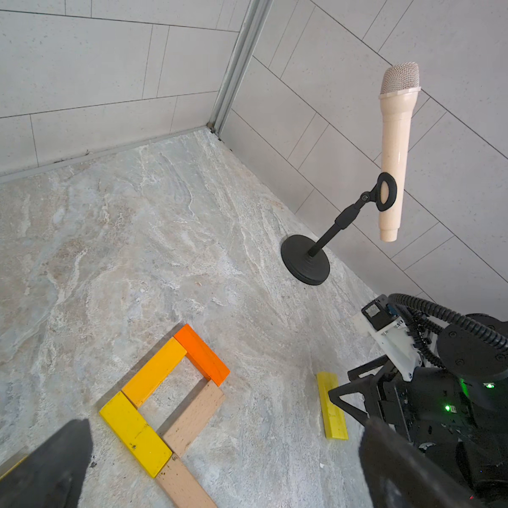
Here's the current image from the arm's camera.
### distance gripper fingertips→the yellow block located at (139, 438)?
Approx. 10.7in.

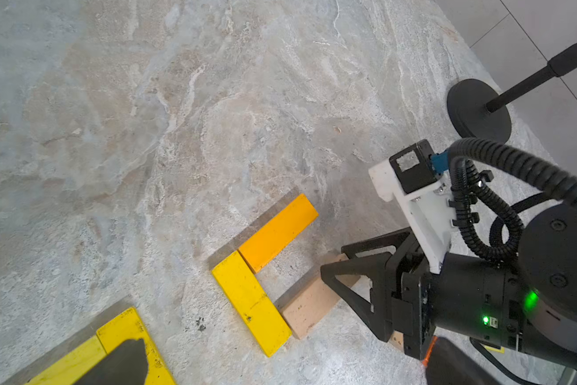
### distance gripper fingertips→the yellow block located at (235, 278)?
Approx. 7.3in.

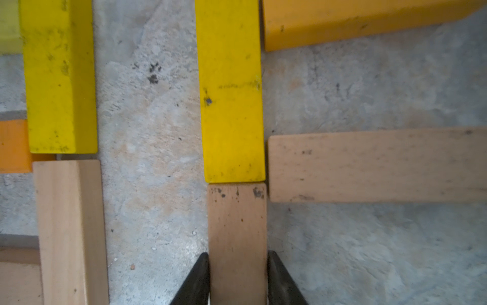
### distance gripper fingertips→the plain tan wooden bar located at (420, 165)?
Approx. 3.7in.

